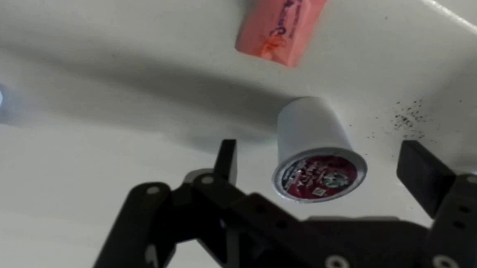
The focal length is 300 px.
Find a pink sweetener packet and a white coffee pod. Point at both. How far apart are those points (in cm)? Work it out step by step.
Pink sweetener packet: at (286, 19), depth ≈ 13.2 cm
White coffee pod: at (310, 124), depth ≈ 16.0 cm
Difference across the image ≈ 4.9 cm
Depth difference = 16.0 − 13.2 = 2.8 cm
Straight-line distance = √(difference across the image² + depth difference²) = √(4.9² + 2.8²) = 5.6 cm
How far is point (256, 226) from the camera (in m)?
0.085
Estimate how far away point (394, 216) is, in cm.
29.0
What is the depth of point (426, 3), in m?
0.141
